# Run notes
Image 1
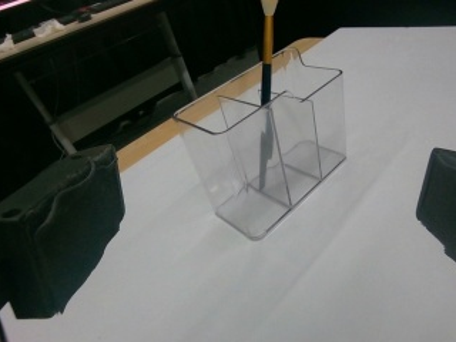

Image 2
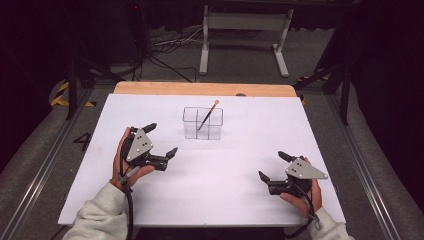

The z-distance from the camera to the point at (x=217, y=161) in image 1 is 207 millimetres.
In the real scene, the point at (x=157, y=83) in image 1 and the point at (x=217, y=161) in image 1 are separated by 1698 millimetres, point to point.
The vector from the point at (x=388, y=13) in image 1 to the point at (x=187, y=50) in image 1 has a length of 1685 millimetres.
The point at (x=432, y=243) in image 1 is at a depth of 198 millimetres.
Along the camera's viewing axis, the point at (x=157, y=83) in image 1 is 1785 millimetres out.
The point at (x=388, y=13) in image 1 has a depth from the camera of 854 millimetres.
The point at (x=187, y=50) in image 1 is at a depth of 2297 millimetres.
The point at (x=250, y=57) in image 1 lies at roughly 2561 millimetres from the camera.
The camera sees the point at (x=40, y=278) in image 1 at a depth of 64 millimetres.
